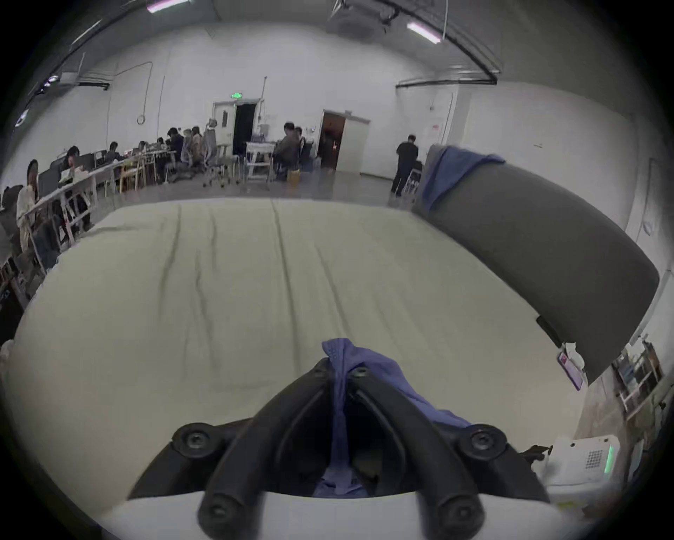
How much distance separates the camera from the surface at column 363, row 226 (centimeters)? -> Looks like 86.1 centimeters.
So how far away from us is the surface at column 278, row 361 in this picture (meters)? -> Around 0.298 meters.
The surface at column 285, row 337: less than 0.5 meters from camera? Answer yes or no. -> Yes.
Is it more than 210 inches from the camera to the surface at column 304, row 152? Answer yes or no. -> No.
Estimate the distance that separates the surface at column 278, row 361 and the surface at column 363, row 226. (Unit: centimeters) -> Best guess: 69.2 centimeters.
